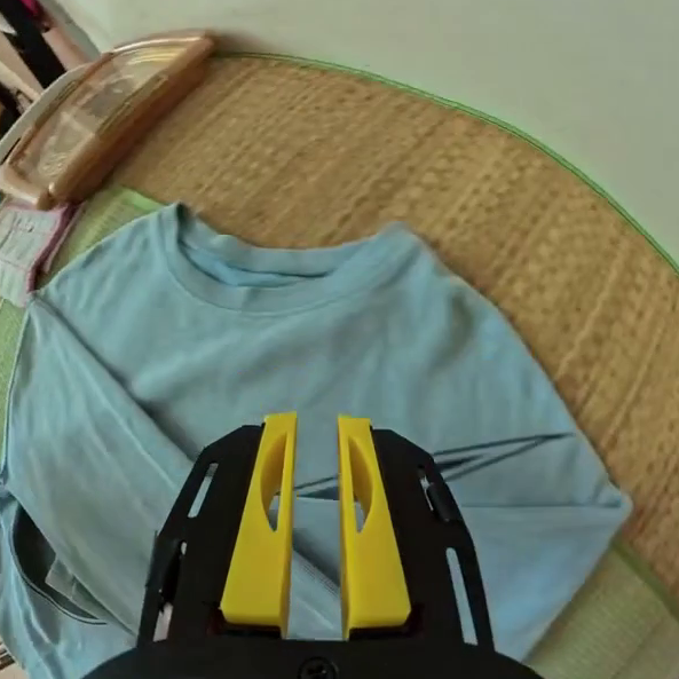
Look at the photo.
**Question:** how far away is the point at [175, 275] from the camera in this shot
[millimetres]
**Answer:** 324 mm from the camera.

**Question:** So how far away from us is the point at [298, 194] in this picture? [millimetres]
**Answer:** About 340 mm from the camera.

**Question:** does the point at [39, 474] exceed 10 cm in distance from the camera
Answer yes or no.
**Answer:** Yes.

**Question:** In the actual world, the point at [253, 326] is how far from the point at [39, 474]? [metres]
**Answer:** Roughly 0.311 m in a straight line.

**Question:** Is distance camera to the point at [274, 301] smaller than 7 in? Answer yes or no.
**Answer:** No.

